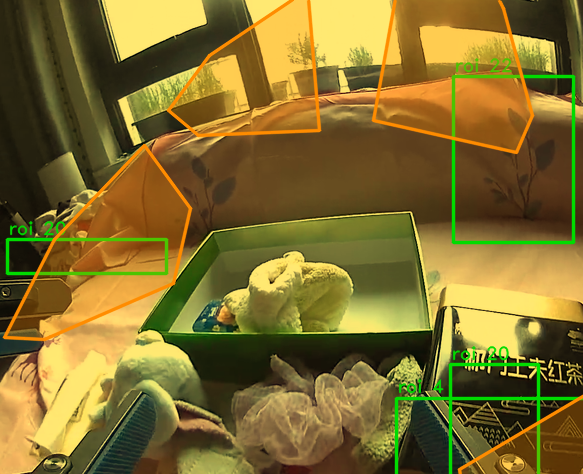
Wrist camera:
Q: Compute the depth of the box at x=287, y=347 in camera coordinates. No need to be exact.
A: 25 cm
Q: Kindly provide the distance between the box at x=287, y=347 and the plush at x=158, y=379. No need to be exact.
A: 11 cm
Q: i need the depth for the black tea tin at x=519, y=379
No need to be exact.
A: 14 cm
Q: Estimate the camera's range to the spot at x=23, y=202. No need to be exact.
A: 122 cm
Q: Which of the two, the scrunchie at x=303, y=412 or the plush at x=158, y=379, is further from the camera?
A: the plush
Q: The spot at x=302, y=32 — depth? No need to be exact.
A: 109 cm
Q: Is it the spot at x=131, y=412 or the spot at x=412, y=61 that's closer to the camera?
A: the spot at x=131, y=412
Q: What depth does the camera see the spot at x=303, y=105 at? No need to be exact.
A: 60 cm
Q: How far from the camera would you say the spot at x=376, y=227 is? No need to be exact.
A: 40 cm
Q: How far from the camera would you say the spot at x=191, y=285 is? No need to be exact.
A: 39 cm
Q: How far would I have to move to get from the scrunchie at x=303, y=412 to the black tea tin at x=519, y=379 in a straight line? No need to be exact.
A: 13 cm
